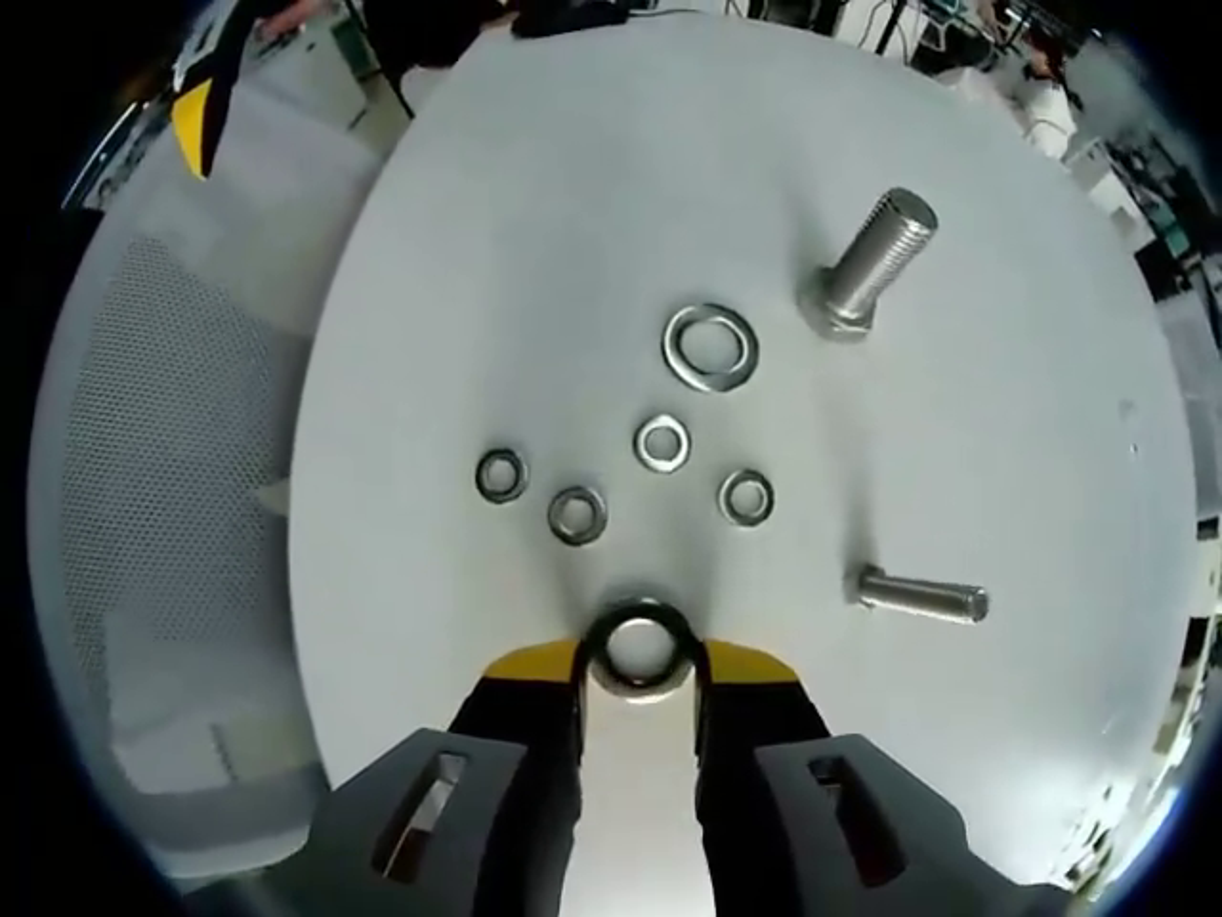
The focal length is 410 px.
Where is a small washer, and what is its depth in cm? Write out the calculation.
Position in the image: (663, 421)
Edge pixels: (642, 424), (683, 465)
Size in pixels = √((683 − 642)² + (465 − 424)²) = 58 px
Actual size ≈ 1.9 cm
Distance from the camera = focal length × actual size ÷ size in pixels = 410 × 1.9 ÷ 58 = 13.4 cm
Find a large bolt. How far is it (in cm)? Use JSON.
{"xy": [842, 295], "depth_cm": 11.8}
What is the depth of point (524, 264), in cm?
14.8
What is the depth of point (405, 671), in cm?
12.3
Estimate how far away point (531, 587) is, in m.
0.128
